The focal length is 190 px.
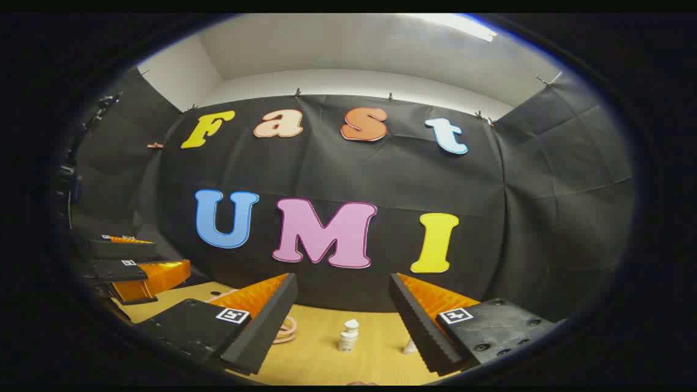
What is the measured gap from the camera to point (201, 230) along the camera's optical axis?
0.632 metres

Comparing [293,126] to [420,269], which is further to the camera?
[293,126]

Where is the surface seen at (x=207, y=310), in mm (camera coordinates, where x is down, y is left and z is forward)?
(63, 73, 51)

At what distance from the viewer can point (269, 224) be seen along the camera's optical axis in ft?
2.245

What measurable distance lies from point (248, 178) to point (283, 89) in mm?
698

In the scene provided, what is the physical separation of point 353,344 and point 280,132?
969mm

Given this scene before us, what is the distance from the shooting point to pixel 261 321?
0.060 m

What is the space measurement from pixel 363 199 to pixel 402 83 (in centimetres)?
94.7

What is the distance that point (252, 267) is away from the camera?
0.652 metres

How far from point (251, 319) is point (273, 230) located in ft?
2.208

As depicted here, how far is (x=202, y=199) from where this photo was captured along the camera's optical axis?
644 millimetres

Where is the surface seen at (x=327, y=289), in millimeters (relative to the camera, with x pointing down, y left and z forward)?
(411, 82, 631)

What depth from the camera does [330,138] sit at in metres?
0.755

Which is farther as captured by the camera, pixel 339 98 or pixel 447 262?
pixel 339 98

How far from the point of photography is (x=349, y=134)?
0.761 metres

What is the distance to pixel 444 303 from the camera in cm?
7.8

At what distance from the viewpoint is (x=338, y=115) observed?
2.592ft

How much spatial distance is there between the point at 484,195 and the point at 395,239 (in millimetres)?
504

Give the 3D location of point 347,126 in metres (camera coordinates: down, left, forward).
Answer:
(-0.357, 0.003, 0.772)

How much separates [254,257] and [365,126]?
0.804 m
